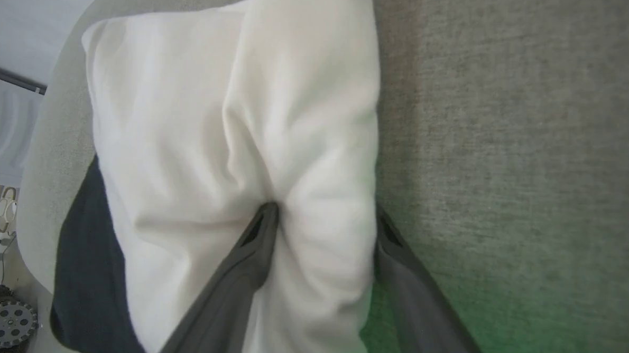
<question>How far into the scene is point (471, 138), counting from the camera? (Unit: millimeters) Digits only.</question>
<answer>88</answer>
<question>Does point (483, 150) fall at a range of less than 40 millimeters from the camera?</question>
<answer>no</answer>
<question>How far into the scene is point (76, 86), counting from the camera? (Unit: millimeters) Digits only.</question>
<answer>248</answer>
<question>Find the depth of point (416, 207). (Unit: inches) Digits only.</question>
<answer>3.7</answer>
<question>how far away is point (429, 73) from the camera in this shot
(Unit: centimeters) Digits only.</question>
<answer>9.8</answer>
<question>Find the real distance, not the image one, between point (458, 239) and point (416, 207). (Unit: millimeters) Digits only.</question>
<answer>17</answer>
